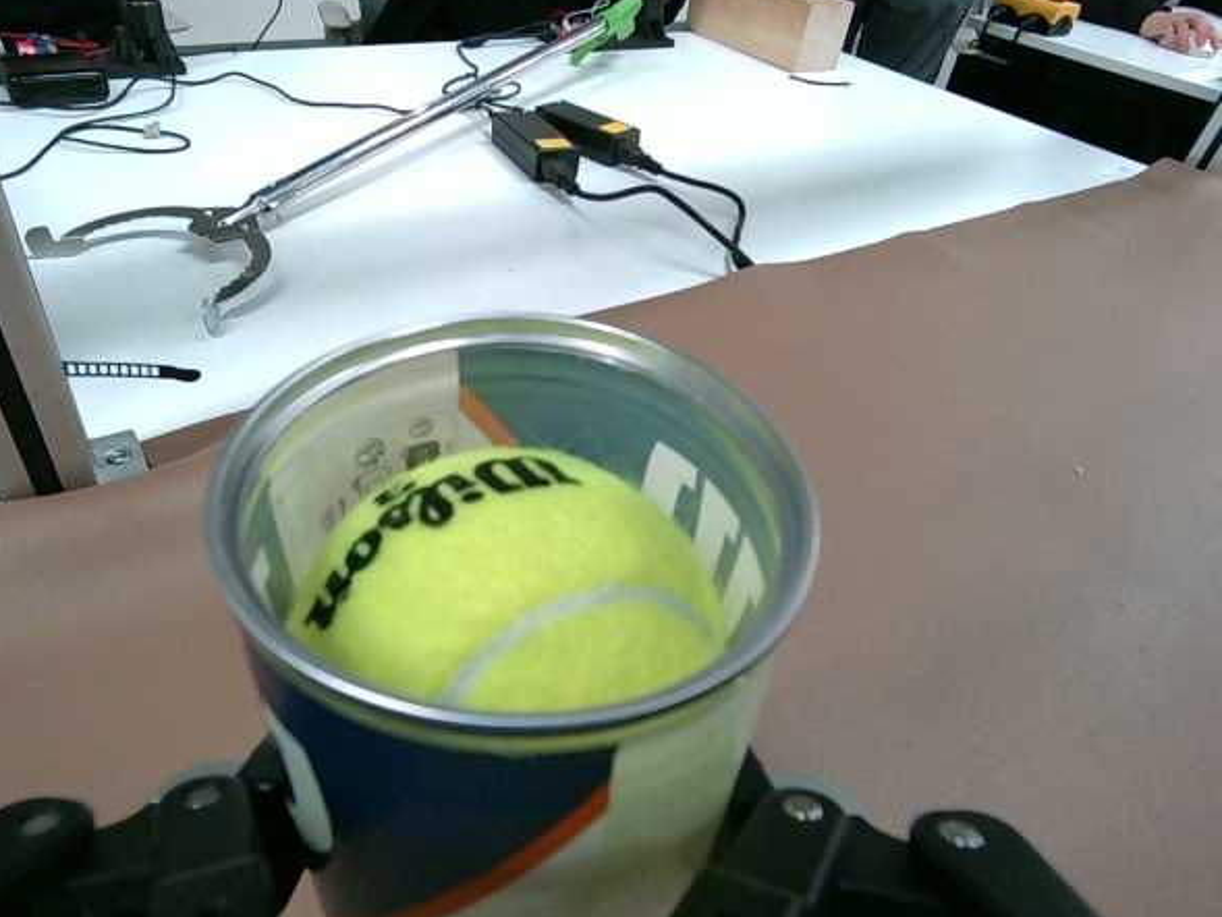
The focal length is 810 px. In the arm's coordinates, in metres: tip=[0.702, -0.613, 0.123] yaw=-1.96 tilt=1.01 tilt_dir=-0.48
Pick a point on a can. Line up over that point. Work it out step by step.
Can: pixel (519, 772)
Going straight down, the gripper lands at: (514, 750)
Error right in the picture: about -0.003 m
Error up in the picture: about -0.042 m
Picture right, in the arm's axes = (cos(yaw), sin(yaw)) = (cos(-1.96), sin(-1.96)) = (-0.379, -0.925)
Picture up, in the arm's axes = (-sin(yaw), cos(yaw)) = (0.925, -0.379)
Move = error right * picture right + error up * picture up = -0.003 * (-0.379, -0.925) + (-0.042) * (0.925, -0.379) = (-0.038, 0.019) m
New position = tip + move = (0.702, -0.613) + (-0.038, 0.019) = (0.664, -0.594) m
Length of the move = sqrt((-0.038)^2 + 0.019^2) = 0.042 m
Lined up to begin with (within 0.02 m)? 0.042 >= 0.02, so no
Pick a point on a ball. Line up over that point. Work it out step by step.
Ball: pixel (519, 586)
Going straight down, the gripper lands at: (514, 750)
Error right in the picture: about -0.004 m
Error up in the picture: about -0.009 m, ignoring height (the point only appears above the landing spot because of the viewpoint)
Picture right, in the arm's axes = (cos(yaw), sin(yaw)) = (cos(-1.96), sin(-1.96)) = (-0.379, -0.925)
Picture up, in the arm's axes = (-sin(yaw), cos(yaw)) = (0.925, -0.379)
Move = error right * picture right + error up * picture up = -0.004 * (-0.379, -0.925) + (-0.009) * (0.925, -0.379) = (-0.007, 0.007) m
New position = tip + move = (0.702, -0.613) + (-0.007, 0.007) = (0.695, -0.606) m
Length of the move = sqrt((-0.007)^2 + 0.007^2) = 0.010 m
Lined up to begin with (within 0.02 m)? 0.010 < 0.02, so yes
